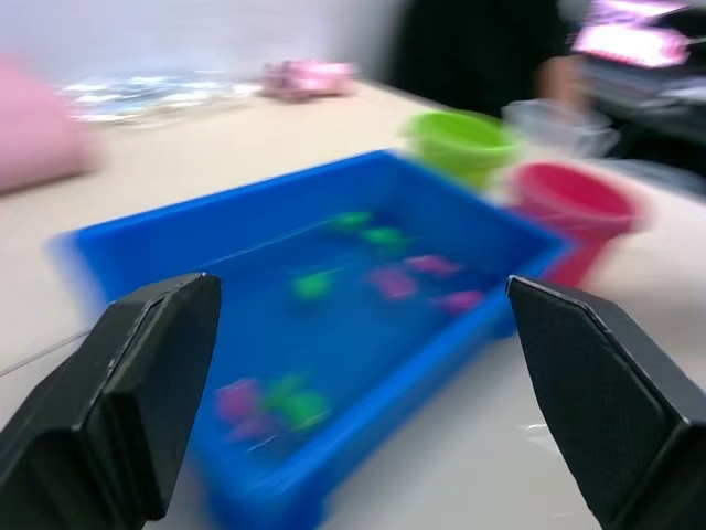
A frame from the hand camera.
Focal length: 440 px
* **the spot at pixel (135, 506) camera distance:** 6 cm.
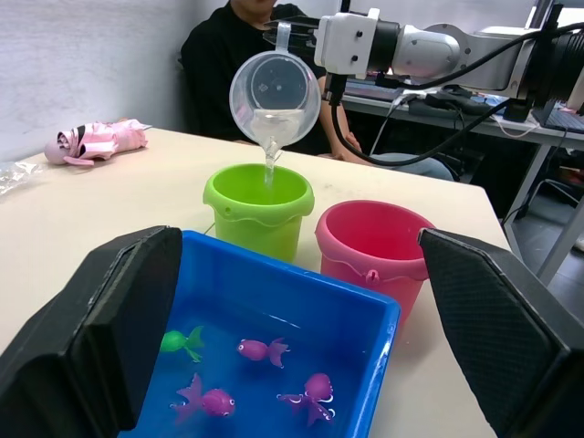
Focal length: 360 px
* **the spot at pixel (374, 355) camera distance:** 22 cm.
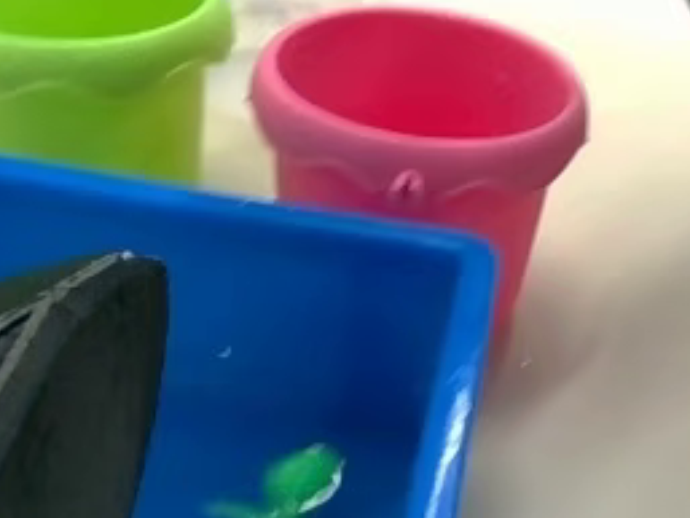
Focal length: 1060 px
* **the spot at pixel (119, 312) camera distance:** 9 cm.
